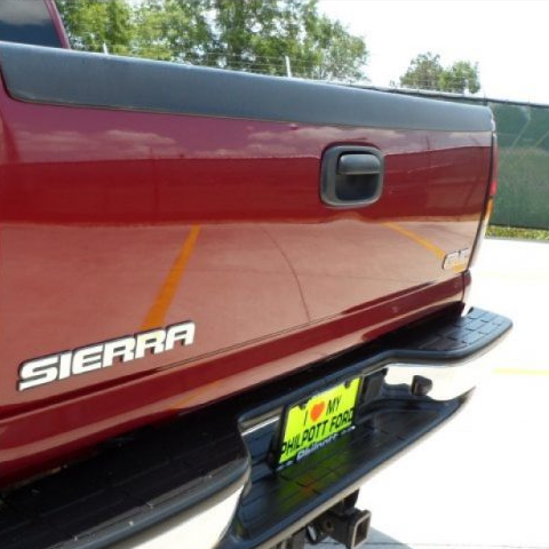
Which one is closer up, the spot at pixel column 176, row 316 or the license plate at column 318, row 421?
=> The spot at pixel column 176, row 316.
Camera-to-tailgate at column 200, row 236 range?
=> Roughly 1.82 metres.
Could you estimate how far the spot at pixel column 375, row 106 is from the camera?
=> Roughly 2.14 metres.
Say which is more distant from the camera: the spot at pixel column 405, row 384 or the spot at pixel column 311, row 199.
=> The spot at pixel column 405, row 384.
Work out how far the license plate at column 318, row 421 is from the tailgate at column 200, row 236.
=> Roughly 0.64 metres.
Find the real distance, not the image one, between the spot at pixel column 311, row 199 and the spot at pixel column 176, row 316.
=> Roughly 0.40 metres.
